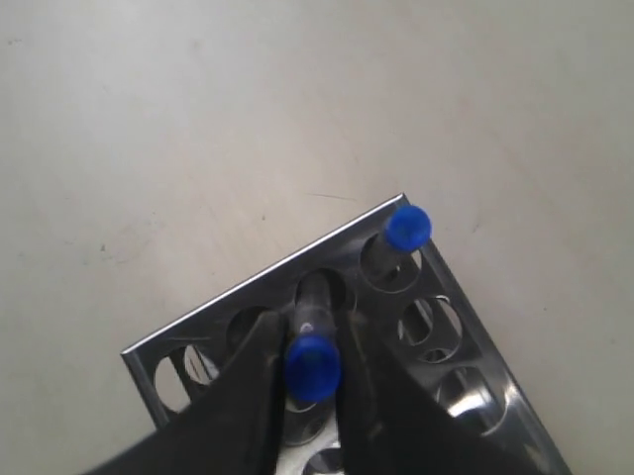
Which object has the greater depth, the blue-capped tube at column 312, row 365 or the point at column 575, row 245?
The point at column 575, row 245 is further away.
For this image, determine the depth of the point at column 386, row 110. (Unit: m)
Around 0.250 metres.
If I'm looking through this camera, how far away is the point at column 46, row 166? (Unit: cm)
The depth is 24.8 centimetres.
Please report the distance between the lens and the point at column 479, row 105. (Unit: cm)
25.1 centimetres.
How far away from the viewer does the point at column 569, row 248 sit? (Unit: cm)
I'd say 24.4 centimetres.
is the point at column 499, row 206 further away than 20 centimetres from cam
yes
